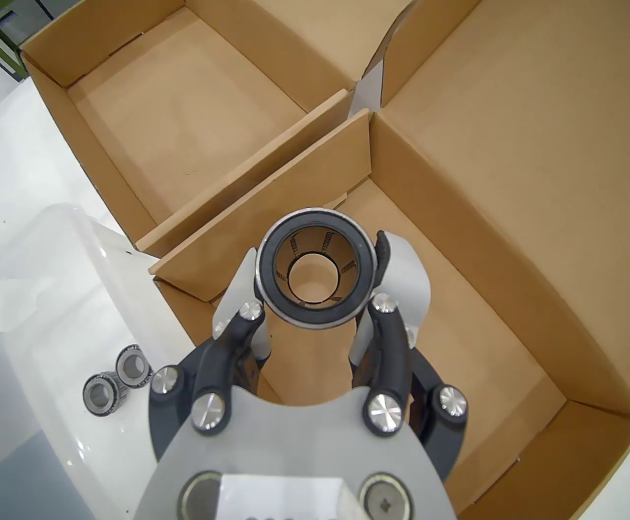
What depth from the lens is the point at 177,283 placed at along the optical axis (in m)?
0.177

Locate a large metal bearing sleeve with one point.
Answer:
(315,301)

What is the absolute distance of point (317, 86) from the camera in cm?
21.7

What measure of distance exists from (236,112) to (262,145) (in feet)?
0.178

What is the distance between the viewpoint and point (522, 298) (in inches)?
6.63

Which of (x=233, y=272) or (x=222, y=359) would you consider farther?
(x=233, y=272)

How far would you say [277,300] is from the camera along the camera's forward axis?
0.332 ft

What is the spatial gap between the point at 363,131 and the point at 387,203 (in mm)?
74

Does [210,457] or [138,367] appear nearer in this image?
[210,457]

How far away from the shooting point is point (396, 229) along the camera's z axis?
0.227 meters

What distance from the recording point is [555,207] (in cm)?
13.4

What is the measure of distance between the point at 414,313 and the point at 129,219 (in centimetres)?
22.3

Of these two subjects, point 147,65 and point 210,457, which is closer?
point 210,457

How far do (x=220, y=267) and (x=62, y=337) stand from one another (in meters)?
0.194

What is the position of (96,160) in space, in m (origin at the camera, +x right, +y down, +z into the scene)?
(-0.206, -0.086, 0.220)

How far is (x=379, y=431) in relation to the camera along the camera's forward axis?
0.174ft

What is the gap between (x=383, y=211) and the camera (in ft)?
0.756

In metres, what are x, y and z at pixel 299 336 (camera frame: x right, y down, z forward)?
(-0.007, 0.079, 0.212)
